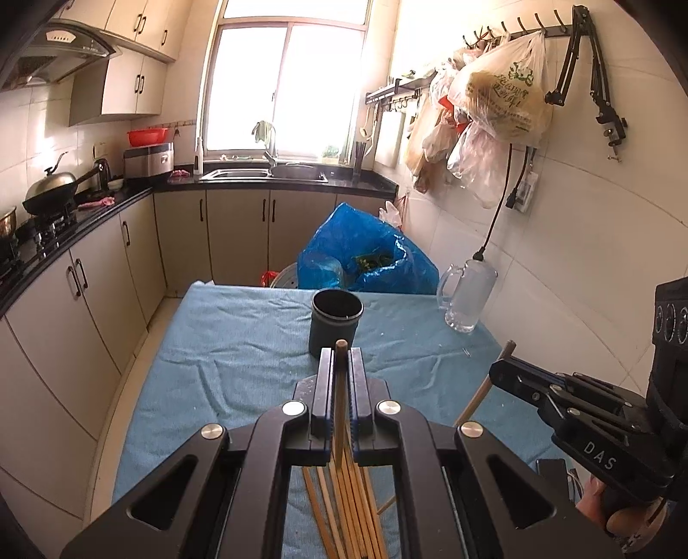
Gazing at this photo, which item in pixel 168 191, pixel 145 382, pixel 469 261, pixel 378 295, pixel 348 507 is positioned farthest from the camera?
pixel 168 191

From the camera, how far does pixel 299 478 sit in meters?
0.256

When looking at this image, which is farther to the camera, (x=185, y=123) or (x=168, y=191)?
(x=185, y=123)

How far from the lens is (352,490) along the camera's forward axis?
0.813 feet

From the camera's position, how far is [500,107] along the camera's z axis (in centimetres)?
41.0

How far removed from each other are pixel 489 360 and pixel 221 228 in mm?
1428

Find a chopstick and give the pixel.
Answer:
(340, 413)

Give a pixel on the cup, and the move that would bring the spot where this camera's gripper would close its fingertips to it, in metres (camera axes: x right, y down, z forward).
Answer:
(336, 320), offset (-0.007, 0.013, 0.252)

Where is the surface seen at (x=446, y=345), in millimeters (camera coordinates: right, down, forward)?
(216, 118, 509)

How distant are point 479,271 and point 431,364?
22.0 cm

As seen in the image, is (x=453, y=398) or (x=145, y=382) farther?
(x=453, y=398)

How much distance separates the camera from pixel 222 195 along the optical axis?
4.179 feet

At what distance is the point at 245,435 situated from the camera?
0.224 ft

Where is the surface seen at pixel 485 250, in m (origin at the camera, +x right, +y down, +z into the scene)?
(0.448, -0.117, 0.734)

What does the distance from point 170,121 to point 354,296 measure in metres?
1.988

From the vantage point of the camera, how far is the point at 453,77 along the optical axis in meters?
0.513

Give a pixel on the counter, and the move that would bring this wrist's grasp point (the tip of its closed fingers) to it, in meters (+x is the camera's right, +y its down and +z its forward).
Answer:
(241, 344), offset (-0.175, 0.063, 0.300)

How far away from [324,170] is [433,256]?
113.1cm

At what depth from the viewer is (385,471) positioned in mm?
279

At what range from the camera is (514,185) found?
1.883ft
